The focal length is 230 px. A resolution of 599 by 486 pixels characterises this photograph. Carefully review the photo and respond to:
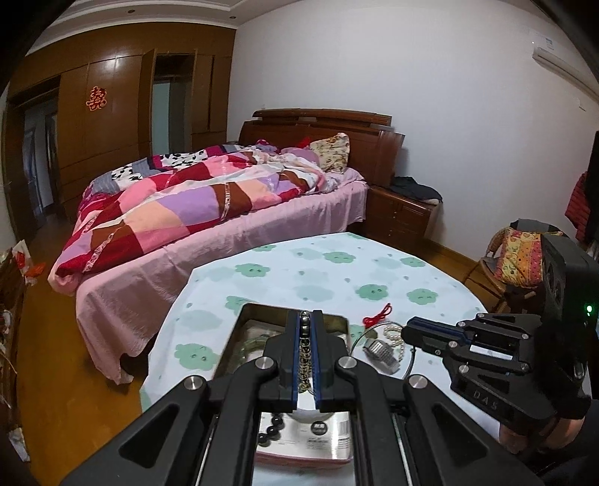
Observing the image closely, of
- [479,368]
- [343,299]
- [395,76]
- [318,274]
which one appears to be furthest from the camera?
[395,76]

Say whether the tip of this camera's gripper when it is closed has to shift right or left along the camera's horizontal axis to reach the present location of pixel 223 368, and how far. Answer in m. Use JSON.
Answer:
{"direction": "left", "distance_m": 0.092}

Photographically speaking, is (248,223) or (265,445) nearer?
(265,445)

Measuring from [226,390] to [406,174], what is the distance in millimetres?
2095

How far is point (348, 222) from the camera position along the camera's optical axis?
164.8 centimetres

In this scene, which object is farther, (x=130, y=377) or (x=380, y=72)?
(x=380, y=72)

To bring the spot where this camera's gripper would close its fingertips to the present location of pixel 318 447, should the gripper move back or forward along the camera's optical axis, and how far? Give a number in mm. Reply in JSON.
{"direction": "forward", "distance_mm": 49}

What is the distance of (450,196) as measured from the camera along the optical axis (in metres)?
1.580

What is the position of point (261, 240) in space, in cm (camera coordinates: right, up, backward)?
(-18.7, 7.8, -105.4)

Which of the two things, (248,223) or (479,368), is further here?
(248,223)

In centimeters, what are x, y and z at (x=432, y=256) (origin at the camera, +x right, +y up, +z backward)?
(111.3, 1.0, -175.3)

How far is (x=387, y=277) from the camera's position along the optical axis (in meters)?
0.460

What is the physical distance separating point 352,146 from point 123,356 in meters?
2.110

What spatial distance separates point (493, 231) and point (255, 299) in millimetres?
1981

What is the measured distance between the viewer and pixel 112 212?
30.74 inches

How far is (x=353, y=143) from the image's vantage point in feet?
5.760

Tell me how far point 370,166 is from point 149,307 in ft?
5.855

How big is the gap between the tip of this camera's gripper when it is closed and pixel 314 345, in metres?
0.041

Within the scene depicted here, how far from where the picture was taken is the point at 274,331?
32.5 centimetres

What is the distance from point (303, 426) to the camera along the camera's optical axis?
203mm

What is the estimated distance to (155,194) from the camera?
863mm

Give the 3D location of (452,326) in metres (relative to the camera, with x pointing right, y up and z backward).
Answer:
(0.121, -0.056, -0.152)

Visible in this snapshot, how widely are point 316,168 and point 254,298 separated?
132.1 cm

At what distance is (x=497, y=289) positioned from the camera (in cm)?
78.0

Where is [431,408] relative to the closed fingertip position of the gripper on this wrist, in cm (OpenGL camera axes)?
(3.9, -1.1, 8.0)

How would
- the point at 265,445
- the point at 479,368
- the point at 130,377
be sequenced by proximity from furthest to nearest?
the point at 130,377 → the point at 265,445 → the point at 479,368

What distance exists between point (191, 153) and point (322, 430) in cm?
234.2
